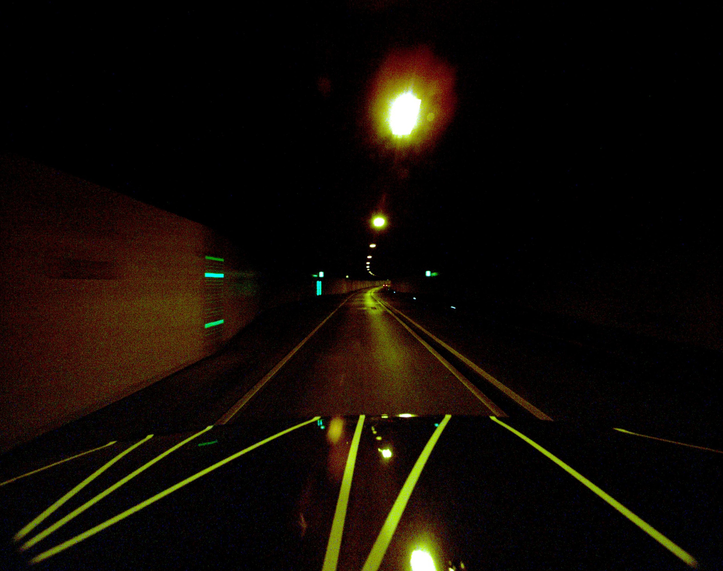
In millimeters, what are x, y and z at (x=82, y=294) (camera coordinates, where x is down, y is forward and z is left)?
(68, 2785, 3073)

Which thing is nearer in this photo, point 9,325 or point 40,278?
point 9,325

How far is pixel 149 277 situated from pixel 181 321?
0.97 meters

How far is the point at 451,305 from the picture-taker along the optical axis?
17.8 m

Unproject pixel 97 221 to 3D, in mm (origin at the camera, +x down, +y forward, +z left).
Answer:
(-771, 2947, 3082)

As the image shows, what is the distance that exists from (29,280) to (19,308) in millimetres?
268

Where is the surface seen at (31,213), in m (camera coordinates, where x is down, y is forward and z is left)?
(-0.69, 2.36, 3.08)

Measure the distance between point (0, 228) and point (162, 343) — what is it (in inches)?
87.0

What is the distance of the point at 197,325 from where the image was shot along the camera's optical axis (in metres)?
4.72

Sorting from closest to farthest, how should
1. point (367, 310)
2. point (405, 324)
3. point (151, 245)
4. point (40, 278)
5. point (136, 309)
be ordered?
point (40, 278) < point (136, 309) < point (151, 245) < point (405, 324) < point (367, 310)

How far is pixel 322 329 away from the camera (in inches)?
378

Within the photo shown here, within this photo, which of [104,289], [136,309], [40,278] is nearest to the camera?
[40,278]

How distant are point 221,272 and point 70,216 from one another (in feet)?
10.8

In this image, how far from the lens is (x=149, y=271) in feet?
12.0

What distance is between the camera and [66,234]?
8.71 ft

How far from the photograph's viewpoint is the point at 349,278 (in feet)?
166

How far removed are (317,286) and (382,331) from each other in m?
22.8

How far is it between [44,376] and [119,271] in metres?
1.31

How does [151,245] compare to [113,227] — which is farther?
[151,245]

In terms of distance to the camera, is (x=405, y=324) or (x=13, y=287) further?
(x=405, y=324)

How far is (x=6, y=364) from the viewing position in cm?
219

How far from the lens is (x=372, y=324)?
10344 millimetres

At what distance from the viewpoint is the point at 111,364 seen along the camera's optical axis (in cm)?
310
